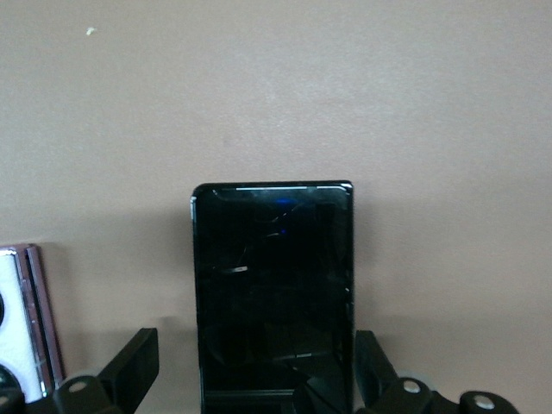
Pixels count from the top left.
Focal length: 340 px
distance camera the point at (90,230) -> 15.5 centimetres.
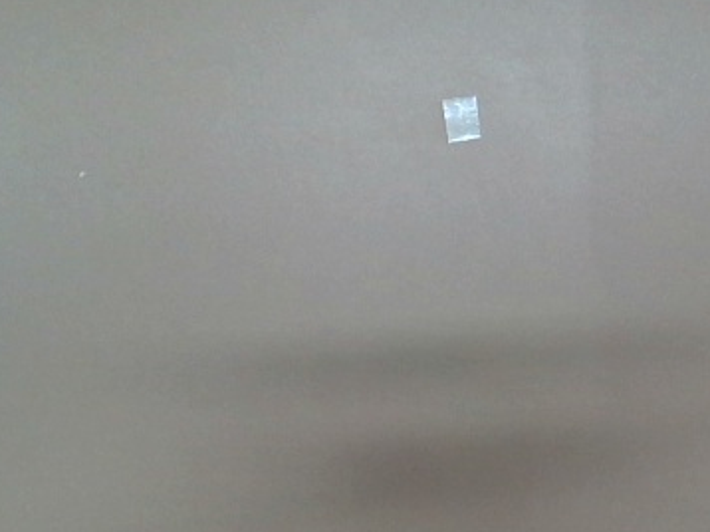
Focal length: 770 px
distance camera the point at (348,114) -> 56.7 centimetres.
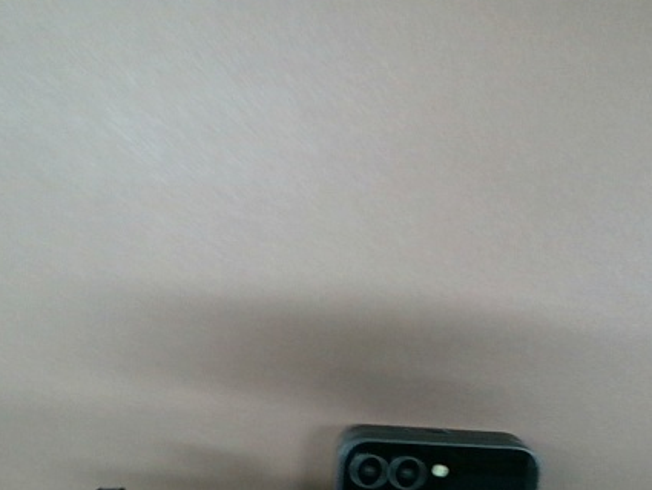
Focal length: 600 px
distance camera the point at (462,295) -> 20.9 centimetres.
